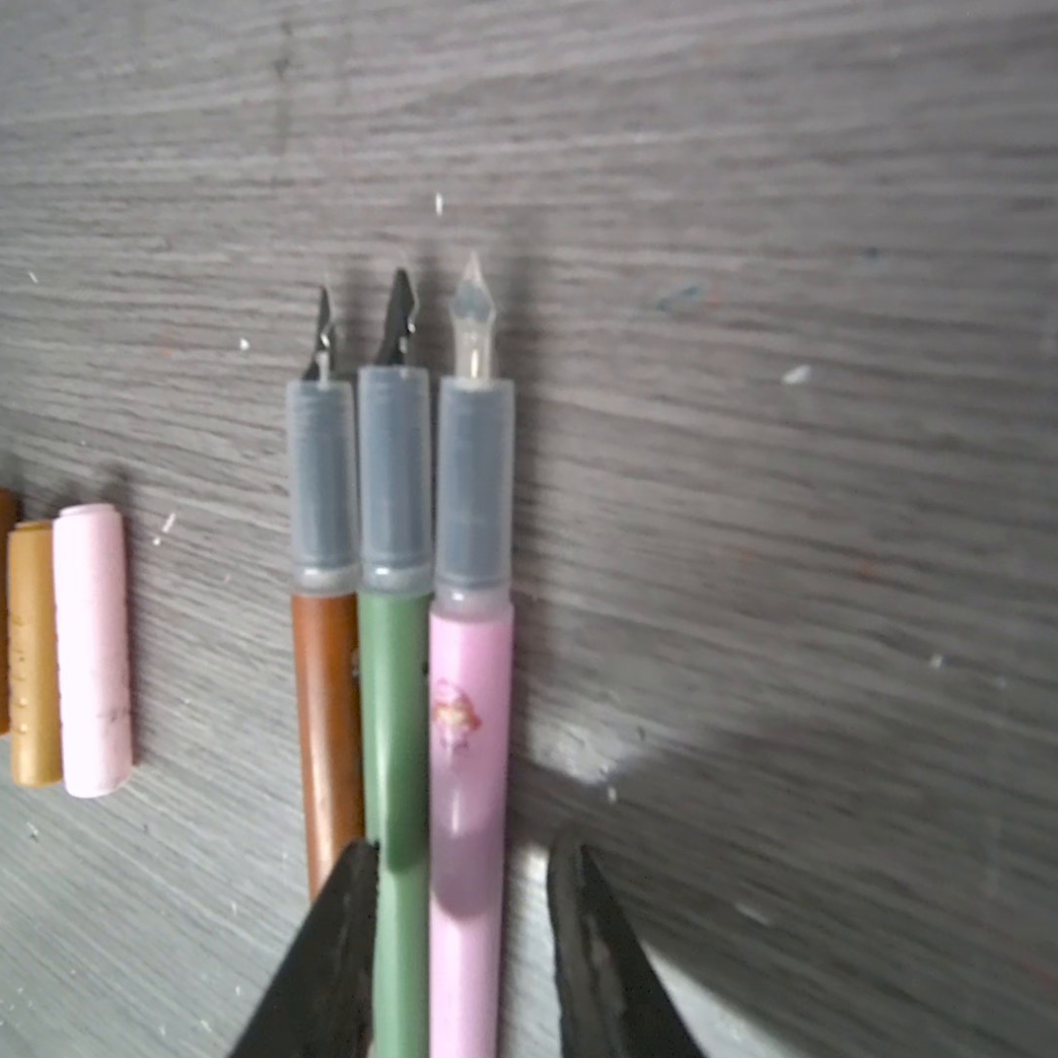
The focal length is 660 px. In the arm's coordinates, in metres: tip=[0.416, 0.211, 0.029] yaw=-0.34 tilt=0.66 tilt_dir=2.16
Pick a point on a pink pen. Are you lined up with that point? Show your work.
Pink pen: pixel (469, 717)
Spot straight below the gripper: (467, 869)
Gap right in the picture ≈ 0.002 m
Gap up in the picture ≈ 0.022 m
Picture right, in the arm's axes = (cos(yaw), sin(yaw)) = (cos(-0.34), sin(-0.34)) = (0.943, -0.333)
Picture up, in the arm's axes = (-sin(yaw), cos(yaw)) = (0.333, 0.943)
Move = gap right × picture right + gap up × picture up = 0.002 × (0.943, -0.333) + 0.022 × (0.333, 0.943) = (0.009, 0.020) m
New position = tip + move = (0.416, 0.211) + (0.009, 0.020) = (0.425, 0.231) m
Distance to move = √(0.009² + 0.020²) = 0.022 m
Lined up (within 0.02 m)? 0.022 ≥ 0.02, so no
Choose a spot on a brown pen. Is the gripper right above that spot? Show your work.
Brown pen: pixel (328, 717)
Spot straight below the gripper: (467, 869)
Gap right in the picture ≈ -0.023 m
Gap up in the picture ≈ 0.017 m
Picture right, in the arm's axes = (cos(yaw), sin(yaw)) = (cos(-0.34), sin(-0.34)) = (0.943, -0.333)
Picture up, in the arm's axes = (-sin(yaw), cos(yaw)) = (0.333, 0.943)
Move = gap right × picture right + gap up × picture up = -0.023 × (0.943, -0.333) + 0.017 × (0.333, 0.943) = (-0.016, 0.024) m
New position = tip + move = (0.416, 0.211) + (-0.016, 0.024) = (0.400, 0.235) m
Distance to move = √((-0.016)² + 0.024²) = 0.029 m
Lined up (within 0.02 m)? 0.029 ≥ 0.02, so no
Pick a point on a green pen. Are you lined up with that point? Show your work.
Green pen: pixel (396, 717)
Spot straight below the gripper: (467, 869)
Gap right in the picture ≈ -0.010 m
Gap up in the picture ≈ 0.020 m
Picture right, in the arm's axes = (cos(yaw), sin(yaw)) = (cos(-0.34), sin(-0.34)) = (0.943, -0.333)
Picture up, in the arm's axes = (-sin(yaw), cos(yaw)) = (0.333, 0.943)
Move = gap right × picture right + gap up × picture up = -0.010 × (0.943, -0.333) + 0.020 × (0.333, 0.943) = (-0.003, 0.022) m
New position = tip + move = (0.416, 0.211) + (-0.003, 0.022) = (0.413, 0.233) m
Distance to move = √((-0.003)² + 0.022²) = 0.022 m
Lined up (within 0.02 m)? 0.022 ≥ 0.02, so no
